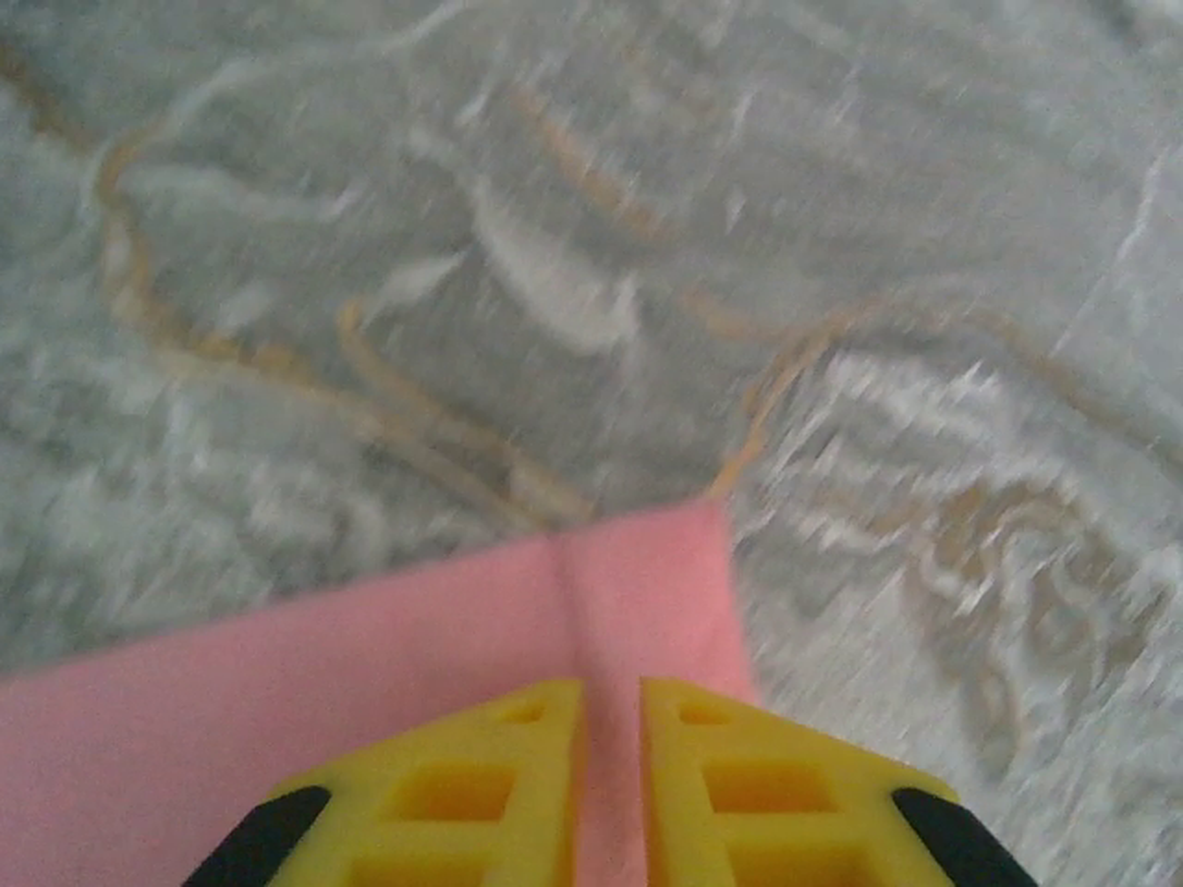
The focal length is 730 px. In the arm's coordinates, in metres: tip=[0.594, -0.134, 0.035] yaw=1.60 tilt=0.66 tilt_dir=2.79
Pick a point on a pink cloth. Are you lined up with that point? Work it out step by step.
Pink cloth: pixel (141, 747)
Where the gripper would land if it went straight down: (593, 704)
Offset right in the picture ≈ -0.056 m
Offset up in the picture ≈ -0.002 m
Picture right, in the arm's axes = (cos(yaw), sin(yaw)) = (cos(1.60), sin(1.60)) = (-0.029, 1.000)
Picture up, in the arm's axes = (-sin(yaw), cos(yaw)) = (-1.000, -0.029)
Move = offset right × picture right + offset up × picture up = -0.056 × (-0.029, 1.000) + (-0.002) × (-1.000, -0.029) = (0.004, -0.056) m
New position = tip + move = (0.594, -0.134) + (0.004, -0.056) = (0.598, -0.190) m
Distance to move = √(0.004² + (-0.056)²) = 0.056 m
Lined up (within 0.02 m)? 0.056 ≥ 0.02, so no
